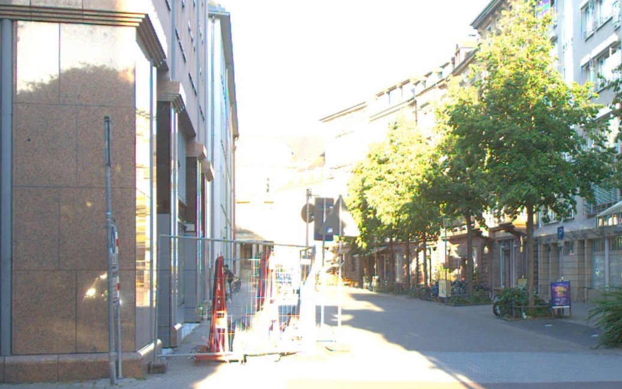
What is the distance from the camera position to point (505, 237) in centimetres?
6183

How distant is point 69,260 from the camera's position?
47.4 ft

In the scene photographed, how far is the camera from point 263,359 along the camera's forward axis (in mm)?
17023

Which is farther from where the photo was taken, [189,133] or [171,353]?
[189,133]

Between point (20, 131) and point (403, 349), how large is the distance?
950 cm

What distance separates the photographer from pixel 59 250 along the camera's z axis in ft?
47.3

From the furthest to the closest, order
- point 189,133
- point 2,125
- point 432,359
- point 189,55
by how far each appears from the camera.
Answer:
point 189,133, point 189,55, point 432,359, point 2,125

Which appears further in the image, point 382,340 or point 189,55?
point 189,55

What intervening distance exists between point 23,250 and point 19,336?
3.88 ft

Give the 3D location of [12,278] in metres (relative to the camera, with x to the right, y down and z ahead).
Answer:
(-4.29, 1.16, 14.27)

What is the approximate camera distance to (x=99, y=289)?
14490 millimetres

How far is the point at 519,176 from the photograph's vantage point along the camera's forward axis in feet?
111

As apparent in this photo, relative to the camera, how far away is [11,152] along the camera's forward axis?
14.4 metres

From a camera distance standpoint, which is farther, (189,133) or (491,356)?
(189,133)

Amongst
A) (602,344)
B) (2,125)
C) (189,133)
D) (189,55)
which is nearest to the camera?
(2,125)

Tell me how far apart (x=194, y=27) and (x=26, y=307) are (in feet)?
59.8

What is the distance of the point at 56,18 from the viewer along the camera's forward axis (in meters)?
14.6

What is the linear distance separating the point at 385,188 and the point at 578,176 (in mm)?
29897

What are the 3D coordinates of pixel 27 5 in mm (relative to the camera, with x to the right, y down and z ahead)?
(-4052, -2579, 14412)

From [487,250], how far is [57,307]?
178 ft

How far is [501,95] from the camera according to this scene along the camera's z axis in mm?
35022

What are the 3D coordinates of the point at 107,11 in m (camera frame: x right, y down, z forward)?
(-2.98, -2.55, 14.62)

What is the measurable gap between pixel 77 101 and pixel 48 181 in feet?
3.98
